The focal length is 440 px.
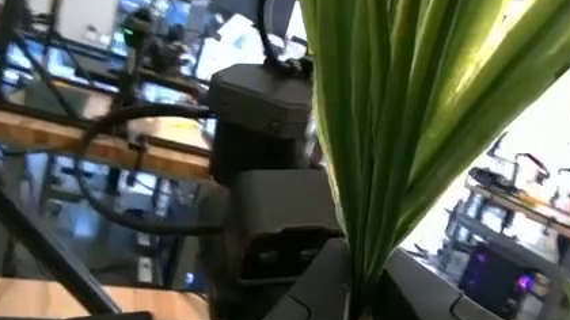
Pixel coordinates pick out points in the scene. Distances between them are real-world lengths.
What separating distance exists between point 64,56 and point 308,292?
2.651 meters

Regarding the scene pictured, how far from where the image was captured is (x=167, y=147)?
5.200 ft

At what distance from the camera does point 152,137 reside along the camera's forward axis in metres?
1.566

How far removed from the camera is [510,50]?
0.261 ft

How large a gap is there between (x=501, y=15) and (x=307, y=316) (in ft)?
0.213

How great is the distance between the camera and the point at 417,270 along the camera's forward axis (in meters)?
0.083

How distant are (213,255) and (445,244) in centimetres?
390.0

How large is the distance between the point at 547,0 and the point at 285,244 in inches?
5.49

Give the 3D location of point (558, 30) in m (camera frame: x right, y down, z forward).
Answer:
(0.049, -0.024, 0.077)

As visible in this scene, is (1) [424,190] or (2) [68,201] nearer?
(1) [424,190]

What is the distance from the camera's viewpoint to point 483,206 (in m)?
3.624

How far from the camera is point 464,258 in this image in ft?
11.639

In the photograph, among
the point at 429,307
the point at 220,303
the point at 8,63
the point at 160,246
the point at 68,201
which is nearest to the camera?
the point at 429,307

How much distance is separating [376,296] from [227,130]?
16.4 centimetres

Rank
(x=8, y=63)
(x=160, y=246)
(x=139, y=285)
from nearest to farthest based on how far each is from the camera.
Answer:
(x=8, y=63) → (x=139, y=285) → (x=160, y=246)

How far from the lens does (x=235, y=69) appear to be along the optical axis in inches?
9.88

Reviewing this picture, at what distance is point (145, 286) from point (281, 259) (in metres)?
1.655

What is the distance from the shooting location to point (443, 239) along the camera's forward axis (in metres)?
3.824

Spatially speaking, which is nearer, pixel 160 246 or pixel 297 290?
pixel 297 290

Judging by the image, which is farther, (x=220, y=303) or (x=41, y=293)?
(x=41, y=293)

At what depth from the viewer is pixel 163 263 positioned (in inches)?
74.56

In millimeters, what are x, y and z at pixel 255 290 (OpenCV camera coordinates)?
(-13, 60, 202)

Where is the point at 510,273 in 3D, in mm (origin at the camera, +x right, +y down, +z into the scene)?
(1624, 812, 2990)
